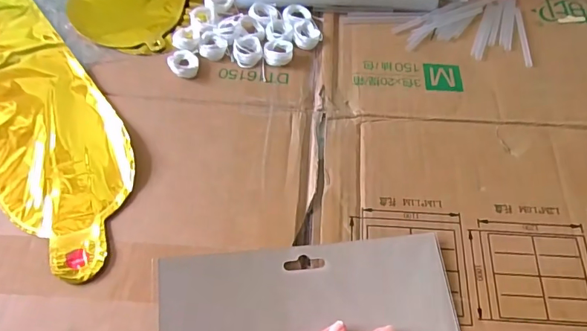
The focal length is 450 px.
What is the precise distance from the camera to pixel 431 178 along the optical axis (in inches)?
13.80

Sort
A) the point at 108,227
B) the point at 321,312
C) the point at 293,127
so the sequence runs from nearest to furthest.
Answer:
the point at 321,312
the point at 108,227
the point at 293,127

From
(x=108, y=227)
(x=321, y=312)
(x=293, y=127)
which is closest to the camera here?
(x=321, y=312)

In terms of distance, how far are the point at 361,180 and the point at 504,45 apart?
0.209 meters

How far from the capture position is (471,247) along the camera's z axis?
0.325 metres

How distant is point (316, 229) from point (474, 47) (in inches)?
9.53

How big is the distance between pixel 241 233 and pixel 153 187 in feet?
0.270

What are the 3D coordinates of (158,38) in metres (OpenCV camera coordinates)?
(-0.132, -0.125, 0.438)

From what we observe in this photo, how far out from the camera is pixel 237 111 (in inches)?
15.32

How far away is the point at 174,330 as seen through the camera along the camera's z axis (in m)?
0.287

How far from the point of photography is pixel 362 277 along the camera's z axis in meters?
0.308

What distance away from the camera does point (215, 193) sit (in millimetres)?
347

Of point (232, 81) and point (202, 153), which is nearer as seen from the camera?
point (202, 153)

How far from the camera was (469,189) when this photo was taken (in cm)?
34.7

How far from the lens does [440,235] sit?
33.0 centimetres

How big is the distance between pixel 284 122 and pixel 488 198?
0.174 meters

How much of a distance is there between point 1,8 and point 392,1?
1.342ft

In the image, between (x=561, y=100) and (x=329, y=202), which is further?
(x=561, y=100)

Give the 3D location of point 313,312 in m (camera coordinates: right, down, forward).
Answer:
(0.013, 0.098, 0.301)

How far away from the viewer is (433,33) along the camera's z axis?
436mm

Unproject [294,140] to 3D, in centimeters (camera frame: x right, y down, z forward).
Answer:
(0.1, -2.1, 37.3)

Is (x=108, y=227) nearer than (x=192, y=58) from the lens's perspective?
Yes

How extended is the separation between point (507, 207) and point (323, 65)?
0.201m
